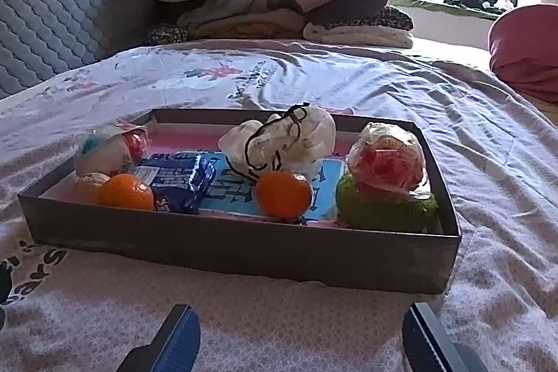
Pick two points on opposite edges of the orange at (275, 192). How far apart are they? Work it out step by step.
True span: about 3.9 cm
Edge pixels: (255, 189), (312, 200)
Span in pixels = sqrt((312 - 255)^2 + (200 - 189)^2) = 58 px
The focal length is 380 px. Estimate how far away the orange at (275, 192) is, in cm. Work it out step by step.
Depth = focal length * true span / span in pixels = 380 * 3.9 / 58 = 25.6 cm
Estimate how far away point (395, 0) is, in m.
2.517
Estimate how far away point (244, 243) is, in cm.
20.2
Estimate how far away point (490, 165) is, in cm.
34.6
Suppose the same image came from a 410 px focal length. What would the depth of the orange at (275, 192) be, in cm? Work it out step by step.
Depth = focal length * true span / span in pixels = 410 * 3.9 / 58 = 27.6 cm
